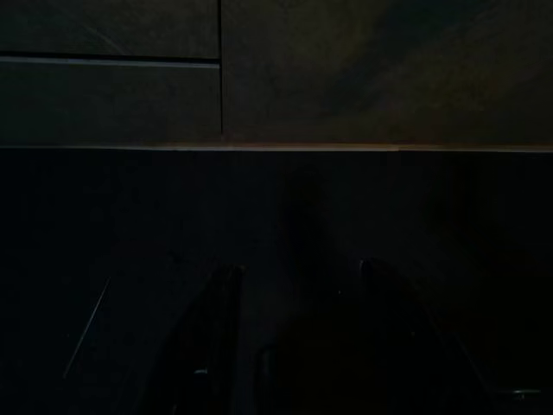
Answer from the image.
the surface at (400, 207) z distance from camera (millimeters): 736
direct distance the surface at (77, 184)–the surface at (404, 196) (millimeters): 664
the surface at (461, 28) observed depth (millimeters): 325
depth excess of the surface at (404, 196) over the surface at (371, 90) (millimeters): 303
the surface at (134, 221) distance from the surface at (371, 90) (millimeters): 493
